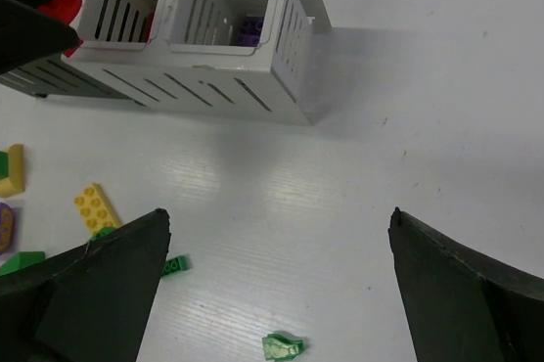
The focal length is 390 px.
Looking at this frame, how far are the fingertips from the small green lego, in inches? Tell me briefly. Answer: My estimate: 9.0 in.
